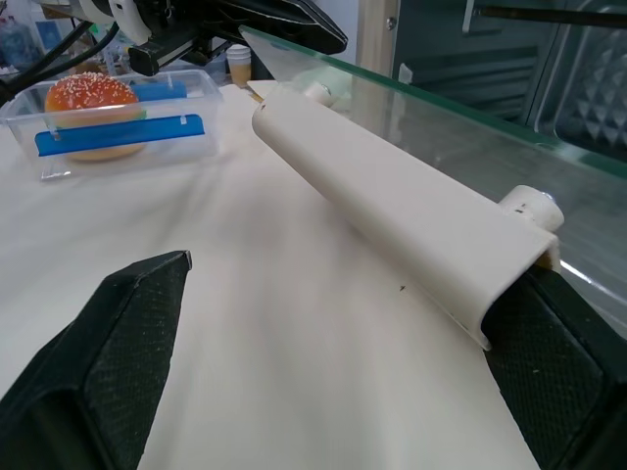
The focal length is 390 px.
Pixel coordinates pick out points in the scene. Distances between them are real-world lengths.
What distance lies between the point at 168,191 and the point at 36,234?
0.11 metres

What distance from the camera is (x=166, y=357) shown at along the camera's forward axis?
0.08 m

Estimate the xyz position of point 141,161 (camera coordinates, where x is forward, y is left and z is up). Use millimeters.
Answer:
(407, 175, 77)

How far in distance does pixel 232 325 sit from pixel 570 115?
1.151ft

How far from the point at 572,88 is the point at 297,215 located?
272mm

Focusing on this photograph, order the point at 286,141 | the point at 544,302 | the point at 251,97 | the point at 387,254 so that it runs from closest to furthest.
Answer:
the point at 544,302, the point at 387,254, the point at 286,141, the point at 251,97

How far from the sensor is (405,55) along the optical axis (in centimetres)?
23.7

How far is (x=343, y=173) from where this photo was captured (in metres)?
0.11

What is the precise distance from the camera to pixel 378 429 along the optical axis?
0.17 meters

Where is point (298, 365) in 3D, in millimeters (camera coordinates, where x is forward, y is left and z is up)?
(195, 4, -67)

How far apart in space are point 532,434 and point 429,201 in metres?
0.05

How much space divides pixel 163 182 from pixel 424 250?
334 millimetres

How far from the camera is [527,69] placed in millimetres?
323

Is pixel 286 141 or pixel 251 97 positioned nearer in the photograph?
pixel 286 141

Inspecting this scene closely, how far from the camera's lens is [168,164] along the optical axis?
403 millimetres

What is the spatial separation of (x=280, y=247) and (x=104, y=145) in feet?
0.68

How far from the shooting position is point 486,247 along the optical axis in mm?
74

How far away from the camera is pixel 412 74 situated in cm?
24.8

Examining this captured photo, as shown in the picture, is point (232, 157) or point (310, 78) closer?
point (310, 78)

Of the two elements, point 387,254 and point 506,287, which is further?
point 387,254

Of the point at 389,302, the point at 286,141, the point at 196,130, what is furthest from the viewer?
the point at 196,130

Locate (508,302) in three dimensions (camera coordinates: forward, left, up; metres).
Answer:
(0.075, -0.039, -0.013)

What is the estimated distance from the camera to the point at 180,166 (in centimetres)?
39.7
